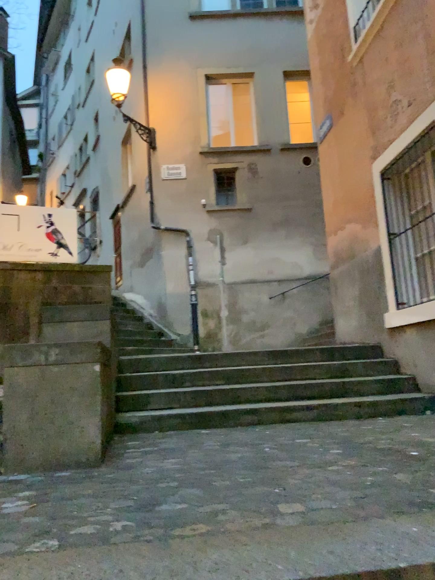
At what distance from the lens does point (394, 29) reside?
4574 millimetres

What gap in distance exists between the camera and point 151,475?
218 centimetres

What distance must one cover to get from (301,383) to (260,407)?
57cm

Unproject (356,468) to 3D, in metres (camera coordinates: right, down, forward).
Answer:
(0.61, 0.81, 2.11)

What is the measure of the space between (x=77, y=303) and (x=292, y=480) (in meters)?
2.49

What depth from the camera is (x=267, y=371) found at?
4637 mm

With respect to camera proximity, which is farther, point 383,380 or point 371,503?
point 383,380

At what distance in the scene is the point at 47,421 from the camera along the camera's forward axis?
2.51m

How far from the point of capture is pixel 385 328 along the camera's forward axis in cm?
488

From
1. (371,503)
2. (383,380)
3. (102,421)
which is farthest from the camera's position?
(383,380)

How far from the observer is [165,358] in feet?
16.0

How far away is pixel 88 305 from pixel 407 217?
10.1 feet

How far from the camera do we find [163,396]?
4.26m

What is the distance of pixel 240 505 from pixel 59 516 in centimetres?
62

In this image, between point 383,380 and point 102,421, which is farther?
point 383,380

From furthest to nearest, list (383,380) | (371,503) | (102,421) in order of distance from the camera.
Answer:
(383,380) → (102,421) → (371,503)

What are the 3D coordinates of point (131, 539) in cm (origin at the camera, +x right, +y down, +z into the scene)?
(-24, 73, 139)

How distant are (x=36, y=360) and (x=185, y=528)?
145cm

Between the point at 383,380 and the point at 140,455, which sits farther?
the point at 383,380

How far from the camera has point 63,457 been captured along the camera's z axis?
2.48 m

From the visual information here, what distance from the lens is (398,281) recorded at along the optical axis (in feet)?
15.8

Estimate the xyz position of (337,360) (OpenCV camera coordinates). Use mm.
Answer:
(1200, 758, 4781)

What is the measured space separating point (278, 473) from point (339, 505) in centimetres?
53
